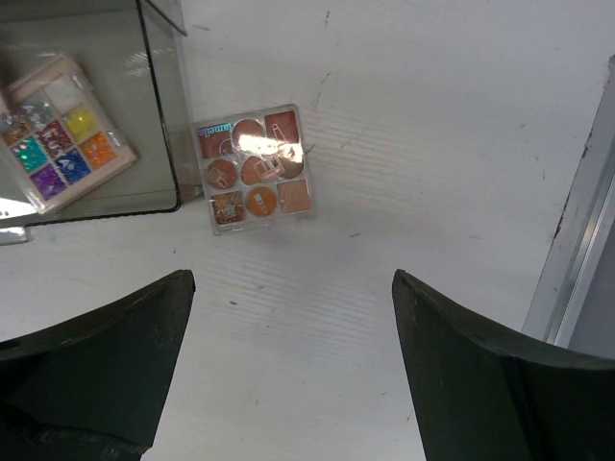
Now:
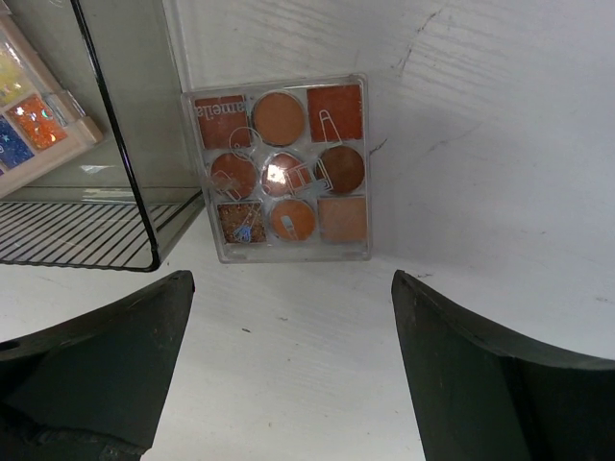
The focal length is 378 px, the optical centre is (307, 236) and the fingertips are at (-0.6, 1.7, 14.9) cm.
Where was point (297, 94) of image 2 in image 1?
[258, 119]
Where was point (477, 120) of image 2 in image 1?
[364, 127]
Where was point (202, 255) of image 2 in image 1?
[201, 236]
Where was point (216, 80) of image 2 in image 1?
[210, 115]
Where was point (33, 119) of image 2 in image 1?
[94, 149]
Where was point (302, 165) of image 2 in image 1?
[265, 160]
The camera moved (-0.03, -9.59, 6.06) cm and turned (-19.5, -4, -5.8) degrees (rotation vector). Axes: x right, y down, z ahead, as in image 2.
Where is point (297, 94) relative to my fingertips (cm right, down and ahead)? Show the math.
Same point in image 1: (258, 119)
Lens distortion: small
With the camera's turn undone = (258, 119) rotated by (19.5, 4, 5.8) degrees = (300, -48)
Shift in y = -48 − 94 = -142 px
Pixels from centre = -48 − 236 = -284 px
Depth = (focal length × move down − pixels from centre × move ahead) ÷ shift = (378 × (-9.59) − (-284) × 6.06) ÷ (-142) = (-3625.02 − (-1721.04)) ÷ (-142) = -1903.98 ÷ (-142) = 13.4 cm
Right of the camera = (x − centre x) × depth ÷ focal length = (297 − 307) × 13.4 ÷ 378 = -0.4 cm
Down from the camera = (y − centre y) × depth ÷ focal length = (94 − 236) × 13.4 ÷ 378 = -5.0 cm
From the fingertips = (right, down, depth) − fingertips = (-0.4, -5.0, 13.4) − (-0.6, 1.7, 14.9) = (0.2, -6.7, -1.5) cm
Would closing now pinch that exact spot? no
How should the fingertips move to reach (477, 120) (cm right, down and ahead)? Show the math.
Same point in image 1: (364, 127)
Lens distortion: small
With the camera's turn undone = (364, 127) rotated by (19.5, 4, 5.8) degrees = (425, -28)
Shift in y = -28 − 120 = -148 px
Pixels from centre = -28 − 236 = -264 px
Depth = (focal length × move down − pixels from centre × move ahead) ÷ shift = (378 × (-9.59) − (-264) × 6.06) ÷ (-148) = (-3625.02 − (-1599.84)) ÷ (-148) = -2025.18 ÷ (-148) = 13.7 cm
Right of the camera = (x − centre x) × depth ÷ focal length = (477 − 307) × 13.7 ÷ 378 = 6.2 cm
Down from the camera = (y − centre y) × depth ÷ focal length = (120 − 236) × 13.7 ÷ 378 = -4.2 cm
From the fingertips = (right, down, depth) − fingertips = (6.2, -4.2, 13.7) − (-0.6, 1.7, 14.9) = (6.8, -5.9, -1.2) cm
Would closing now pinch that exact spot? no
